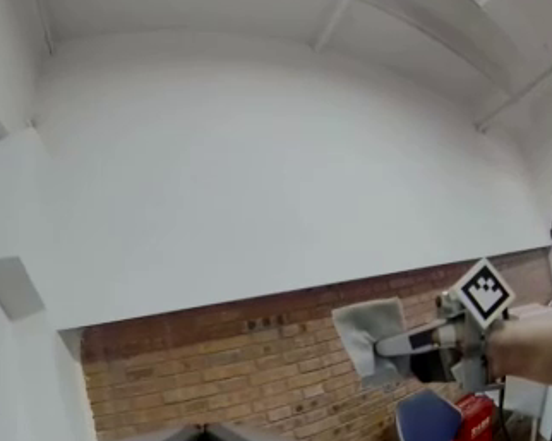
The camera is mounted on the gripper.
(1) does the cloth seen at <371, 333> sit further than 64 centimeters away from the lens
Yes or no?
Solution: no
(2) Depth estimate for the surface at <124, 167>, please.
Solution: 94 centimeters
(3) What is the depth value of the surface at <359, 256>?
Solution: 122 centimeters
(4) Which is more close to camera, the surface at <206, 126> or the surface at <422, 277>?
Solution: the surface at <206, 126>
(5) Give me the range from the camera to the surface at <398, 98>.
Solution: 206 centimeters
